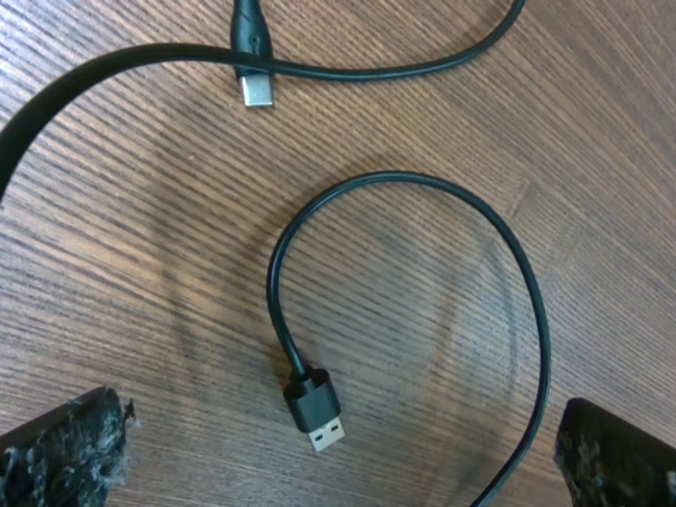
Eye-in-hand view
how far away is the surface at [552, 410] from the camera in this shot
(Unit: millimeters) 203 mm
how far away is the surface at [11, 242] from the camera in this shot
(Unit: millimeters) 112 mm
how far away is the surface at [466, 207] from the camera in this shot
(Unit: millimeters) 162 mm
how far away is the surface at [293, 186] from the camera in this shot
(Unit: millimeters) 136 mm
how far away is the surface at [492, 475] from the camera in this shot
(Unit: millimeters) 195 mm
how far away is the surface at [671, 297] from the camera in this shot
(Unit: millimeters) 221 mm
